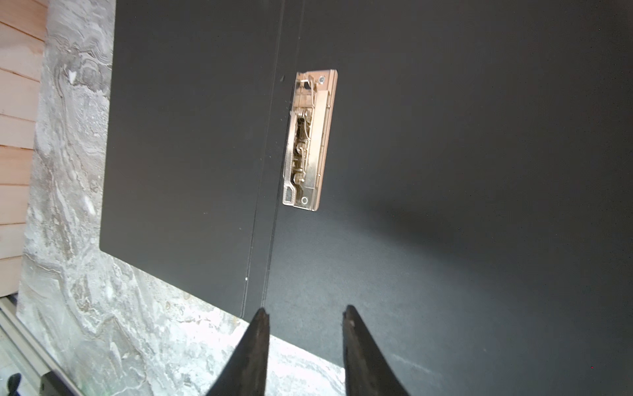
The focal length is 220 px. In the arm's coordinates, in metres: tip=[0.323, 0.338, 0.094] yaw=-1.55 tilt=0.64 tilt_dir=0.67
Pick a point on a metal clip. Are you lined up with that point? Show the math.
Metal clip: pixel (306, 136)
Where the gripper would land if lowered straight down: (342, 269)
Error right in the picture ≈ -0.025 m
Error up in the picture ≈ 0.095 m
Picture right, in the arm's axes = (cos(yaw), sin(yaw)) = (cos(-1.55), sin(-1.55)) = (0.021, -1.000)
Picture up, in the arm's axes = (-sin(yaw), cos(yaw)) = (1.000, 0.021)
Move = error right · picture right + error up · picture up = -0.025 · (0.021, -1.000) + 0.095 · (1.000, 0.021) = (0.094, 0.027) m
Target = tip + move = (0.323, 0.338) + (0.094, 0.027) = (0.417, 0.365) m
Length of the move = √(0.094² + 0.027²) = 0.098 m
Lined up (within 0.02 m)? 0.098 ≥ 0.02, so no
